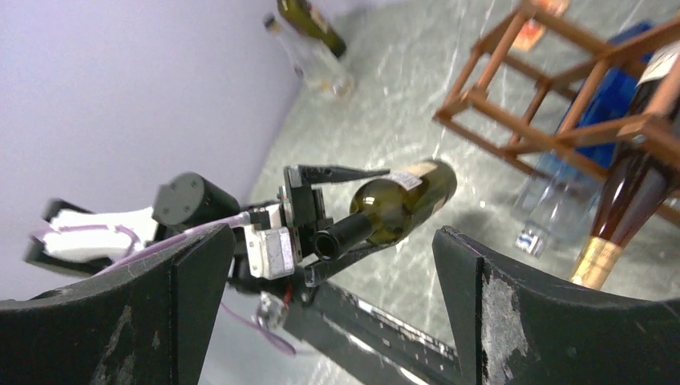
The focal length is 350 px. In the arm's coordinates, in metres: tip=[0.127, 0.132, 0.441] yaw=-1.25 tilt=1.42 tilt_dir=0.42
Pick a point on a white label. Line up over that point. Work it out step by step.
White label: pixel (661, 60)
Spot straight below the gripper: (536, 337)
Gap right in the picture: about 0.195 m
Gap up in the picture: about 0.209 m
Picture right, in the arm's axes = (cos(yaw), sin(yaw)) = (cos(-1.25), sin(-1.25)) = (0.315, -0.949)
Picture up, in the arm's axes = (-sin(yaw), cos(yaw)) = (0.949, 0.315)
Move = gap right * picture right + gap up * picture up = 0.195 * (0.315, -0.949) + 0.209 * (0.949, 0.315) = (0.260, -0.119) m
Target = tip + move = (0.127, 0.132) + (0.260, -0.119) = (0.387, 0.013) m
Distance to move = sqrt(0.260^2 + (-0.119)^2) = 0.286 m
Already lined up (within 0.02 m)? 0.286 >= 0.02, so no
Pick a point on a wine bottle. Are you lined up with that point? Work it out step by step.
Wine bottle: pixel (395, 202)
Spot straight below the gripper: (536, 337)
Gap right in the picture: about -0.062 m
Gap up in the picture: about 0.112 m
Picture right, in the arm's axes = (cos(yaw), sin(yaw)) = (cos(-1.25), sin(-1.25)) = (0.315, -0.949)
Picture up, in the arm's axes = (-sin(yaw), cos(yaw)) = (0.949, 0.315)
Move = gap right * picture right + gap up * picture up = -0.062 * (0.315, -0.949) + 0.112 * (0.949, 0.315) = (0.087, 0.094) m
Target = tip + move = (0.127, 0.132) + (0.087, 0.094) = (0.214, 0.226) m
Distance to move = sqrt(0.087^2 + 0.094^2) = 0.128 m
Lined up (within 0.02 m)? 0.128 >= 0.02, so no
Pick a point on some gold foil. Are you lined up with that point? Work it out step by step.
Gold foil: pixel (601, 253)
Spot straight below the gripper: (536, 337)
Gap right in the picture: about 0.096 m
Gap up in the picture: about 0.054 m
Picture right, in the arm's axes = (cos(yaw), sin(yaw)) = (cos(-1.25), sin(-1.25)) = (0.315, -0.949)
Picture up, in the arm's axes = (-sin(yaw), cos(yaw)) = (0.949, 0.315)
Move = gap right * picture right + gap up * picture up = 0.096 * (0.315, -0.949) + 0.054 * (0.949, 0.315) = (0.081, -0.074) m
Target = tip + move = (0.127, 0.132) + (0.081, -0.074) = (0.208, 0.058) m
Distance to move = sqrt(0.081^2 + (-0.074)^2) = 0.110 m
Lined up (within 0.02 m)? 0.110 >= 0.02, so no
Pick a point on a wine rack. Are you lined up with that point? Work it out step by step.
Wine rack: pixel (643, 128)
Spot straight below the gripper: (536, 337)
Gap right in the picture: about 0.149 m
Gap up in the picture: about 0.114 m
Picture right, in the arm's axes = (cos(yaw), sin(yaw)) = (cos(-1.25), sin(-1.25)) = (0.315, -0.949)
Picture up, in the arm's axes = (-sin(yaw), cos(yaw)) = (0.949, 0.315)
Move = gap right * picture right + gap up * picture up = 0.149 * (0.315, -0.949) + 0.114 * (0.949, 0.315) = (0.155, -0.105) m
Target = tip + move = (0.127, 0.132) + (0.155, -0.105) = (0.282, 0.027) m
Distance to move = sqrt(0.155^2 + (-0.105)^2) = 0.187 m
Lined up (within 0.02 m)? 0.187 >= 0.02, so no
